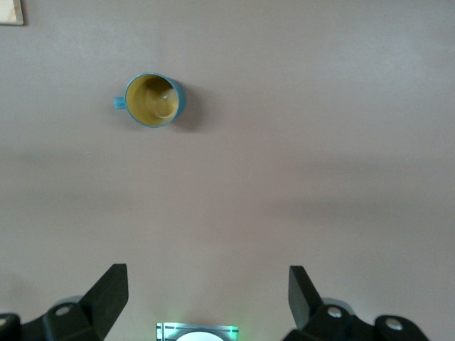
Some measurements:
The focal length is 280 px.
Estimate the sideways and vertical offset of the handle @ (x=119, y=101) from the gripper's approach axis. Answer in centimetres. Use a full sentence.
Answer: Aligning the claw with the handle @ (x=119, y=101) in the gripper's own frame takes 16.5 centimetres to the left and 14.1 centimetres up.
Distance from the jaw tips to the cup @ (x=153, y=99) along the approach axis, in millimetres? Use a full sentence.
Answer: Along the tool axis, the cup @ (x=153, y=99) sits beyond the tool tip by 364 millimetres.
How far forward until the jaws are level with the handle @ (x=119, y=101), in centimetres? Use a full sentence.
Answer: The fingertips would come level with the handle @ (x=119, y=101) after a forward move of 30.1 centimetres.
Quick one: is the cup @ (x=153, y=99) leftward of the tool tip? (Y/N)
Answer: Y
